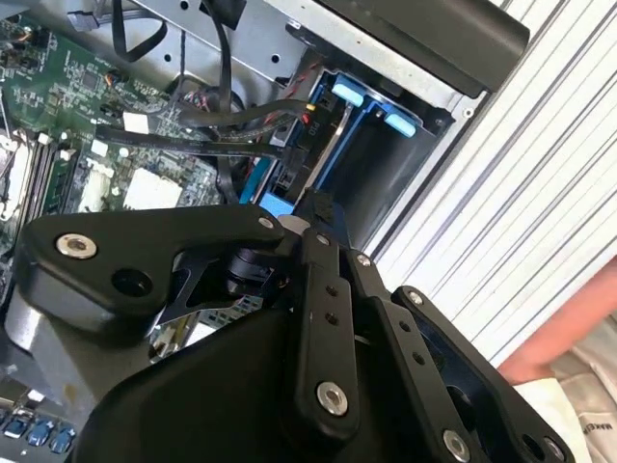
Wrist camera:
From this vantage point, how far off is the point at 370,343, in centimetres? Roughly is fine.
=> Close to 9 centimetres.
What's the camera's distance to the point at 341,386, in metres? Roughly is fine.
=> 0.07 metres or so.
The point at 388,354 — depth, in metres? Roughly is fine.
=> I'd estimate 0.08 metres.
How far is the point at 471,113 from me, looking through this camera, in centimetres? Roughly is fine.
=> Looks like 18 centimetres.
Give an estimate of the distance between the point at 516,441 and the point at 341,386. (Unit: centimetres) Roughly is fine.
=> Around 4 centimetres, point to point.
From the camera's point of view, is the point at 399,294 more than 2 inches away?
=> yes
